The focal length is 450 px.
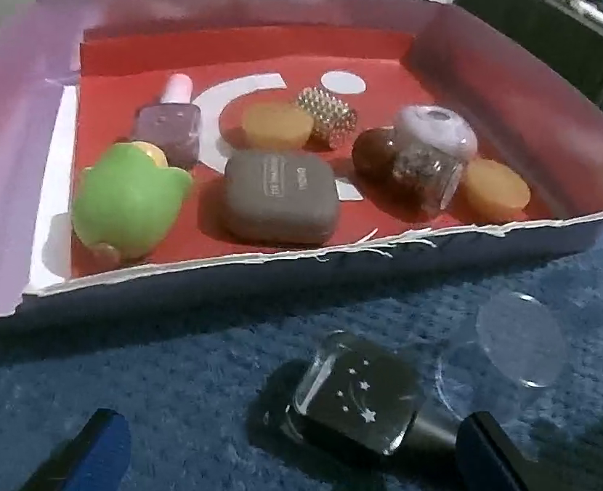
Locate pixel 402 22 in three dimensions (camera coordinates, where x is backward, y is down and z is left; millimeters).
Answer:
(-328, -183, -82)

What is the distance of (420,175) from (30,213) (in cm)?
18.2

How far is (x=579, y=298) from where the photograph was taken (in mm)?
199

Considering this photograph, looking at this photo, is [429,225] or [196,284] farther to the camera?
[429,225]

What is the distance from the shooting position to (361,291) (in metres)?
0.177

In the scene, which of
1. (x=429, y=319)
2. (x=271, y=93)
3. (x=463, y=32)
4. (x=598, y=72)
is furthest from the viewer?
(x=598, y=72)

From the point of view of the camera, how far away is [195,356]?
0.145 m

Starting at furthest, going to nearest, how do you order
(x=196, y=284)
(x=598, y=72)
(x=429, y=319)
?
(x=598, y=72) → (x=429, y=319) → (x=196, y=284)

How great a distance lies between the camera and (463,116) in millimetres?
304

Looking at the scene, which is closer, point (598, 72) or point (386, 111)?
point (386, 111)

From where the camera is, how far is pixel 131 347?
0.469 feet

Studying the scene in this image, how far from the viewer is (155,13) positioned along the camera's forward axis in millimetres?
267

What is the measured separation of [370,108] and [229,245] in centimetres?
16.3

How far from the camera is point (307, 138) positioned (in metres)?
0.228

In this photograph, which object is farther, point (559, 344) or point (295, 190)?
point (295, 190)

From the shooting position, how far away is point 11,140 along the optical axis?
0.656ft

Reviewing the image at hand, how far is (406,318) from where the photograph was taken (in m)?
0.172

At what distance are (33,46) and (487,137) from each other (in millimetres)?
312

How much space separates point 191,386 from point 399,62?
0.310 metres

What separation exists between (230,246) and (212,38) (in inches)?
7.24

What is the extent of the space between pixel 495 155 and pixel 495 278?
116 mm

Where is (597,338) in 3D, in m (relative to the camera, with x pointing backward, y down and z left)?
(-0.182, 0.041, -0.146)

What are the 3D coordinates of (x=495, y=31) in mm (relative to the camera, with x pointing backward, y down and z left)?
(-283, -161, -142)
